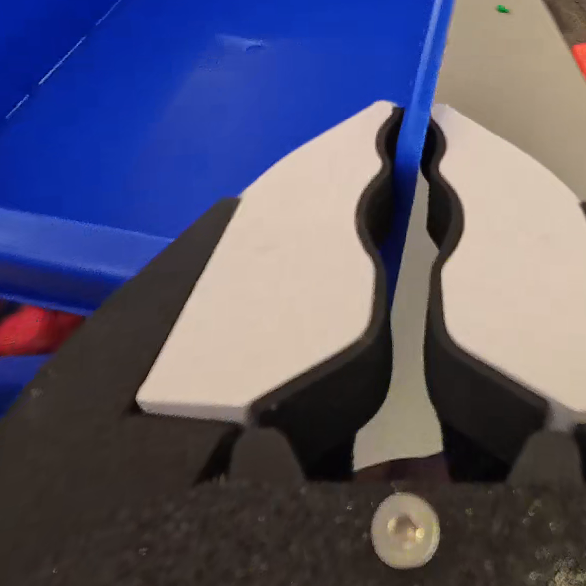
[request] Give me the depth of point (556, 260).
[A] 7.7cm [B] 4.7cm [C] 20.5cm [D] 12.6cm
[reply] A
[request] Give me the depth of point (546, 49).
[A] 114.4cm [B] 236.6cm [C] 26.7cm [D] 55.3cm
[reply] D
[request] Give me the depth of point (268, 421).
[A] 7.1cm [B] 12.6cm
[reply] A
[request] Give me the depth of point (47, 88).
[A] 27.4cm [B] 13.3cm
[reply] A
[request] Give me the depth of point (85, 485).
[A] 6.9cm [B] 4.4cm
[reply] A
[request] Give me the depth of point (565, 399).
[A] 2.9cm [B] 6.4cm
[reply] B
